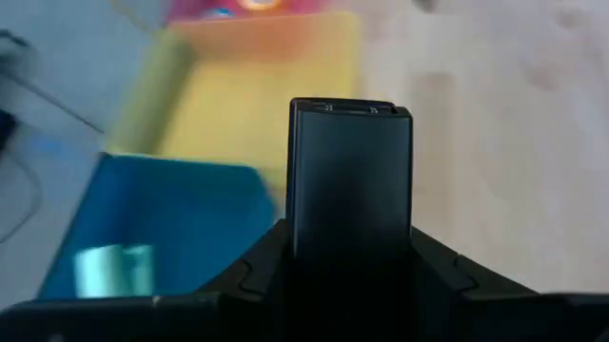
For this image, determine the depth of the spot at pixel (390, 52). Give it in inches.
That's 14.3in.
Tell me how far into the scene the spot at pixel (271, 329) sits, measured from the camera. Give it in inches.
Looks like 2.6in.
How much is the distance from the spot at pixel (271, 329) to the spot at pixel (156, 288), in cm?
Approximately 30.6cm.
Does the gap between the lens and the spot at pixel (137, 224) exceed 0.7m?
nope
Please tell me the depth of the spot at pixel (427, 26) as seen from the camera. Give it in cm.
That's 36.5cm.
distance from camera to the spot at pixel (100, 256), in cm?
It's 28.5cm away.
